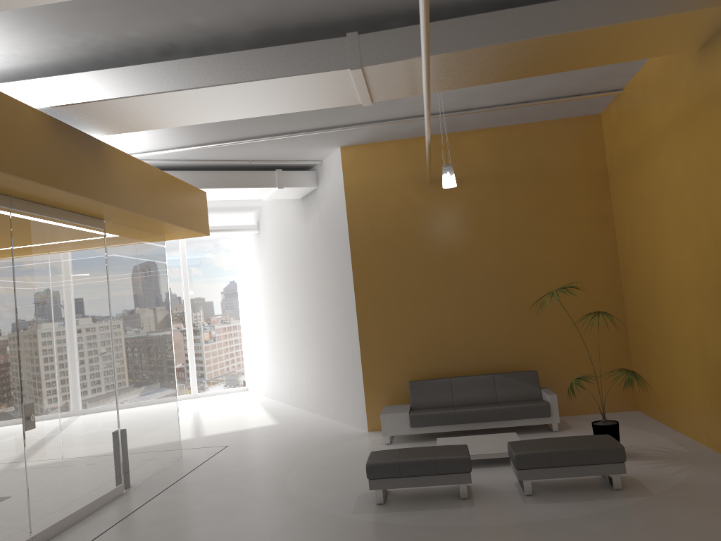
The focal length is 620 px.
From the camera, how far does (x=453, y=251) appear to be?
967 centimetres

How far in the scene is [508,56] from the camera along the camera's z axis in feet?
18.6

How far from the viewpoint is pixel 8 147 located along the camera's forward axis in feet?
17.1

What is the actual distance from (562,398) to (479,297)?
194 centimetres

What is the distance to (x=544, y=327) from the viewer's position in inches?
372

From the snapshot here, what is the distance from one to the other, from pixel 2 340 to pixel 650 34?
6.44 m

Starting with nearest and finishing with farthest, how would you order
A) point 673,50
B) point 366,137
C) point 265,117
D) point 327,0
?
point 327,0
point 673,50
point 265,117
point 366,137

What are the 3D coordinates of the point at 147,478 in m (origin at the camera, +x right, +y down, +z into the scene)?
(-2.74, 2.67, 8.03)

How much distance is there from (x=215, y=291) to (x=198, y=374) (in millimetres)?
2253

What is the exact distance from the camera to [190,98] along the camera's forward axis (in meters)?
5.92

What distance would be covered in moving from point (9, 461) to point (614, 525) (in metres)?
5.17

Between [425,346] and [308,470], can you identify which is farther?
[425,346]

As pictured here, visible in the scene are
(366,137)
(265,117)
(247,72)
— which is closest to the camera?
(247,72)

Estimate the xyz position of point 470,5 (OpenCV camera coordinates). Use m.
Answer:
(0.99, -2.38, 5.60)

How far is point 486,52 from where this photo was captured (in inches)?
218

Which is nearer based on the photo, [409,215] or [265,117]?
[265,117]

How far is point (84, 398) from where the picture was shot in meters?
6.81

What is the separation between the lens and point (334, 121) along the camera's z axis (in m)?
8.61

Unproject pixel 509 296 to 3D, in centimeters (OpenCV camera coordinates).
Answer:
(228, 39, 954)

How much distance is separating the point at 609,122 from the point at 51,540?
8734mm

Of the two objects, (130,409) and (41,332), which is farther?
(130,409)

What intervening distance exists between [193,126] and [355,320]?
3.79 m

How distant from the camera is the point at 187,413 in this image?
45.3 feet
